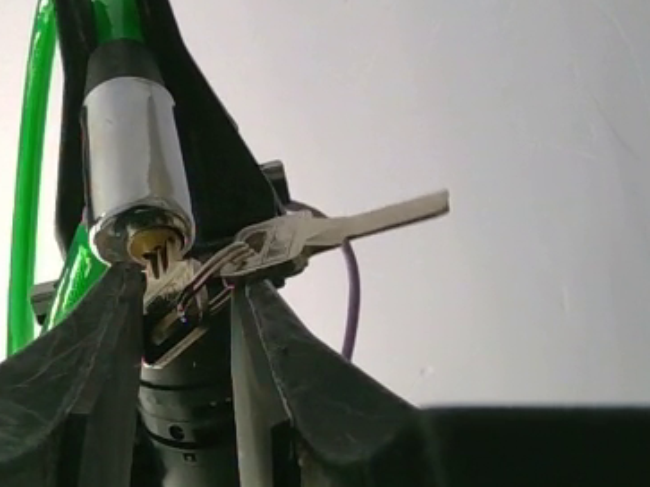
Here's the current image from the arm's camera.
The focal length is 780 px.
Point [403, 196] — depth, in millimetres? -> 668 mm
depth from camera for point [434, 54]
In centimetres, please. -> 64.1 cm
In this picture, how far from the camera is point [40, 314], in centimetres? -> 22.3 cm
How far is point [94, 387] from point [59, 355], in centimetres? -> 1.1 cm
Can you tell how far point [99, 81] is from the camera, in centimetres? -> 17.7 cm
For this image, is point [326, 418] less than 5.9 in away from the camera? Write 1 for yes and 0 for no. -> 1
